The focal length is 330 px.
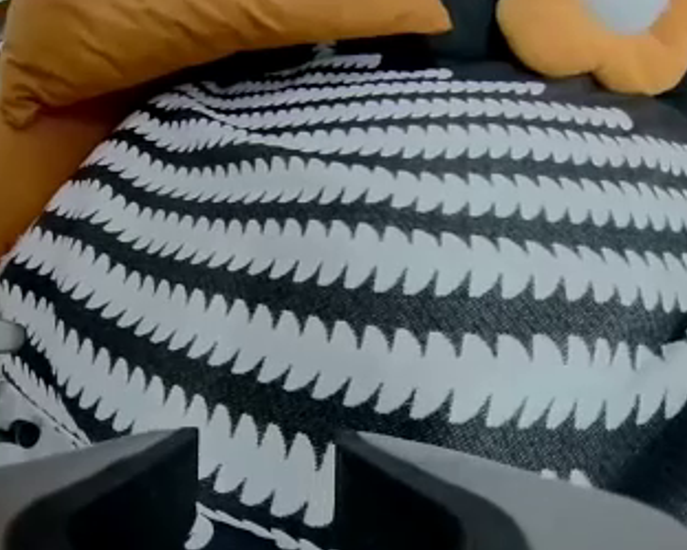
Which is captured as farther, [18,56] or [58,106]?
[58,106]

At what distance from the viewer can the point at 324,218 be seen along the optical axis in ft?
0.70

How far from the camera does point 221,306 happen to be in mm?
186

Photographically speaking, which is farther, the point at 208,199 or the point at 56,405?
the point at 208,199

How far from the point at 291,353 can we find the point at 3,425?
84.5 centimetres

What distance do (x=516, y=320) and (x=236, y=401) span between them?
0.474 feet

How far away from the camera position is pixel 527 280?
17.3cm

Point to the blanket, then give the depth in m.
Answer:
(492, 273), 0.178 m

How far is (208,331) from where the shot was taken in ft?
0.58

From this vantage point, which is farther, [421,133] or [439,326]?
[421,133]

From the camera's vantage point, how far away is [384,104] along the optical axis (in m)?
0.32

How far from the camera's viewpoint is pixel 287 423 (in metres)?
0.15

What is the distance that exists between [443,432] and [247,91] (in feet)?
1.51

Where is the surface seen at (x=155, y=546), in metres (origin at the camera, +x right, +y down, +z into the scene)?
(-0.045, 0.073, 0.063)

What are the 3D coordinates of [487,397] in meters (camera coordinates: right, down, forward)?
(0.065, 0.053, 0.143)

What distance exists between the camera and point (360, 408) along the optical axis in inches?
5.79

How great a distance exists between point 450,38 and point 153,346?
1.560ft

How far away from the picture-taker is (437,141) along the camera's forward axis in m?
0.26
